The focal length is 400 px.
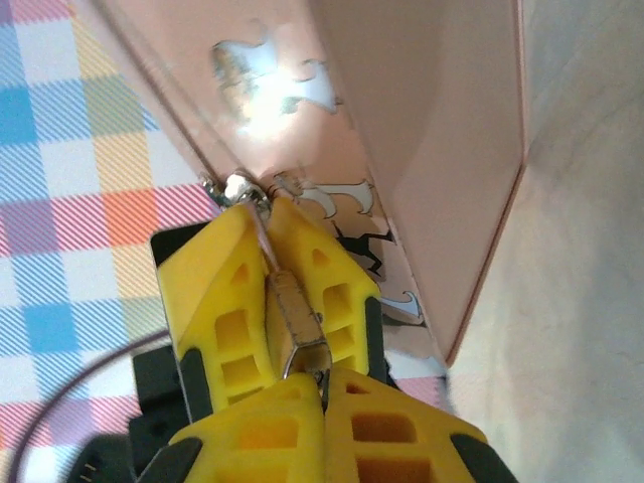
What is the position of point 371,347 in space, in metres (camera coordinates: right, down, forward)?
(0.017, 0.032, 0.121)

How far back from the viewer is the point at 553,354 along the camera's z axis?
26.4cm

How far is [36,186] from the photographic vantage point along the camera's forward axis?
0.628 metres

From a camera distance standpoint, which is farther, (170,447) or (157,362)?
(157,362)

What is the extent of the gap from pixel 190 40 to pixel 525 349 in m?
0.313

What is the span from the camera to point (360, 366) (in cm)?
12.0

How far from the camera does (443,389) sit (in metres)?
0.605

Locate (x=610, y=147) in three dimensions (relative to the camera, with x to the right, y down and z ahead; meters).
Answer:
(0.144, -0.047, 0.192)

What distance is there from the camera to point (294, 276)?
0.341 feet

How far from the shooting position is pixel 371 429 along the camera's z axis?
72 millimetres

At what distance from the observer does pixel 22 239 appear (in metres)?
0.643

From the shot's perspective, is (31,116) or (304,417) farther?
(31,116)

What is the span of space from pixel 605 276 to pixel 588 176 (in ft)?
0.176

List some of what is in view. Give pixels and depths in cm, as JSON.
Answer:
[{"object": "key", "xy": [297, 320], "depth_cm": 9.0}]

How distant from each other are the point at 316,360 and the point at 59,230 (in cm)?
69.4

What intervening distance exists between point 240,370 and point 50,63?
0.695 metres

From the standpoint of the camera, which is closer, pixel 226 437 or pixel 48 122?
pixel 226 437

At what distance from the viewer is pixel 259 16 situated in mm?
85
